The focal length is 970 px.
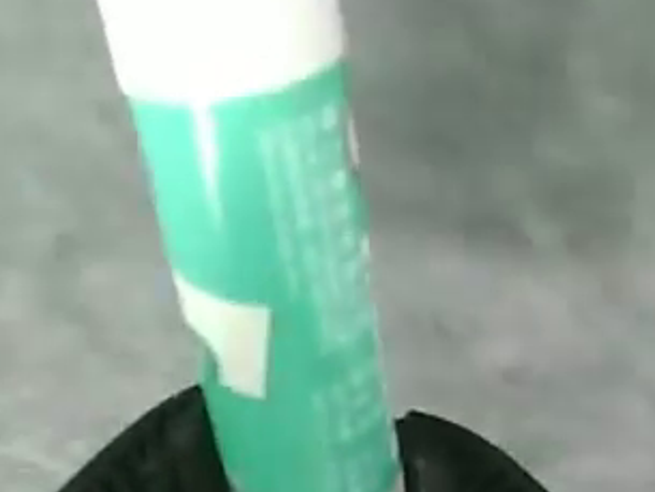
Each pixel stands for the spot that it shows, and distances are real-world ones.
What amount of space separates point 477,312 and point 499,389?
0.017 m

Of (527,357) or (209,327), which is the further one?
(527,357)

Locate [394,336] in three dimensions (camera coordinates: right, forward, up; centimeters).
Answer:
(1.1, 15.6, -1.5)

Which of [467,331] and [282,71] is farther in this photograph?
[467,331]

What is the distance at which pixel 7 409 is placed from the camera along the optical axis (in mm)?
170

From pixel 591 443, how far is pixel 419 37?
0.264 feet

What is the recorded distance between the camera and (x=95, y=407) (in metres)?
0.168

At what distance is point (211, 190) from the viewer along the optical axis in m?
0.088

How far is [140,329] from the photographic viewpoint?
0.519 ft

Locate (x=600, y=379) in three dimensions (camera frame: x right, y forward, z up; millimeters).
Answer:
(45, 158, -22)

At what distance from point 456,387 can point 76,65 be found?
0.078 metres

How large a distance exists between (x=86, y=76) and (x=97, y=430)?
0.220 ft

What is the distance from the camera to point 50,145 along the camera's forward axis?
140 mm

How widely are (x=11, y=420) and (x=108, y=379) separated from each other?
2.1cm

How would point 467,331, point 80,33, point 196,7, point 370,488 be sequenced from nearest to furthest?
1. point 196,7
2. point 370,488
3. point 80,33
4. point 467,331

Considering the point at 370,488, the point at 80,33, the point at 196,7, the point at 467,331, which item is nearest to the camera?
the point at 196,7

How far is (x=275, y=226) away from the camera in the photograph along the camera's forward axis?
0.089m

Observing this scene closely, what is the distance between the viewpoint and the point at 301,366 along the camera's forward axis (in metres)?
0.098

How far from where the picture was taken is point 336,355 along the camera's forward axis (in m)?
0.099

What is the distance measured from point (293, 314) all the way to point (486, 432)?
0.082m

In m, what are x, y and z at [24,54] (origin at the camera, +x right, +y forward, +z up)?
(-0.040, 0.133, 0.025)

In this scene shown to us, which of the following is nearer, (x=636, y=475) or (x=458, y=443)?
(x=458, y=443)

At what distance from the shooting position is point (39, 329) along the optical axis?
160 mm
